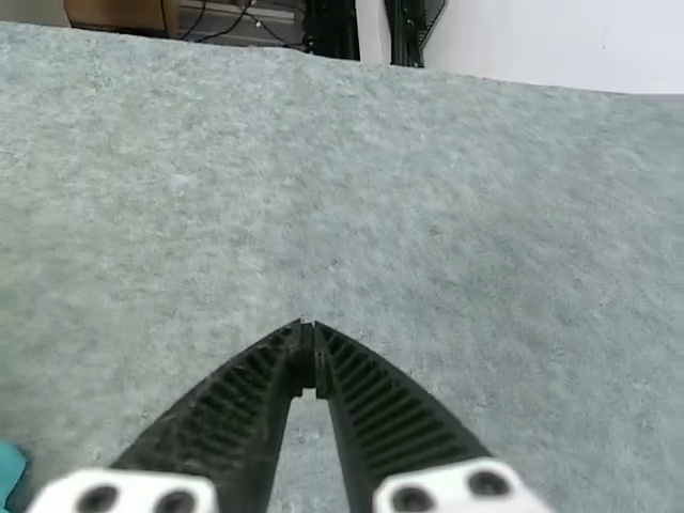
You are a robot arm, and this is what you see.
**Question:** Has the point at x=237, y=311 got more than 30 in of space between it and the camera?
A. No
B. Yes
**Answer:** A.

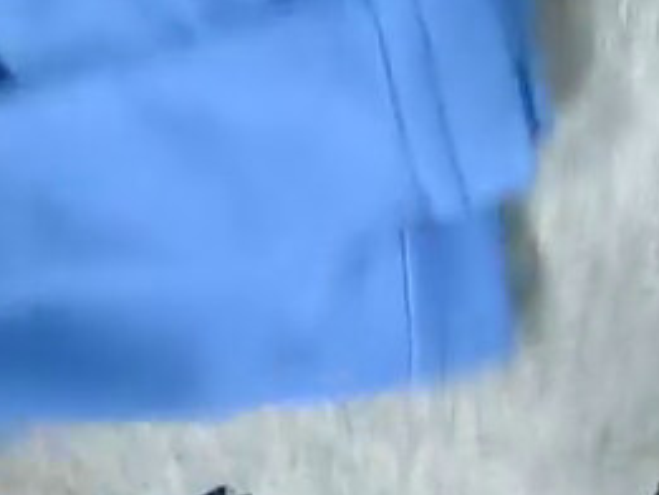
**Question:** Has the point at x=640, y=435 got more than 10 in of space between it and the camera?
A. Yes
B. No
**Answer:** B.

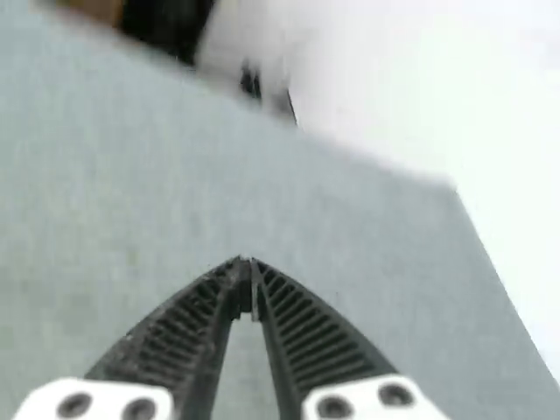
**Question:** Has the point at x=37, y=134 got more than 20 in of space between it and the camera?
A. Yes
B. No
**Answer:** B.

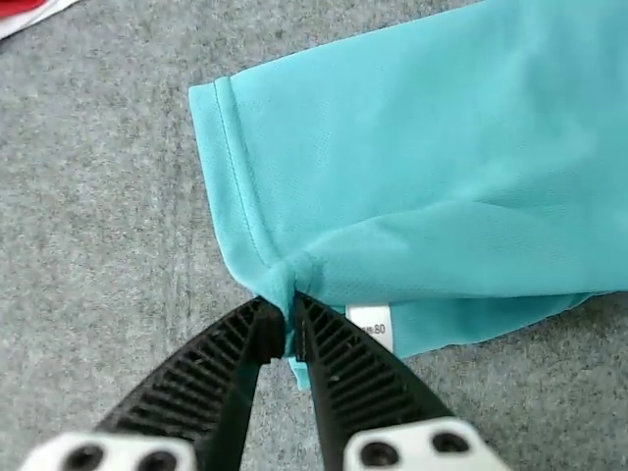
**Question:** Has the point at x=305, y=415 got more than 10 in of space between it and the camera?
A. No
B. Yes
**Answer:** A.

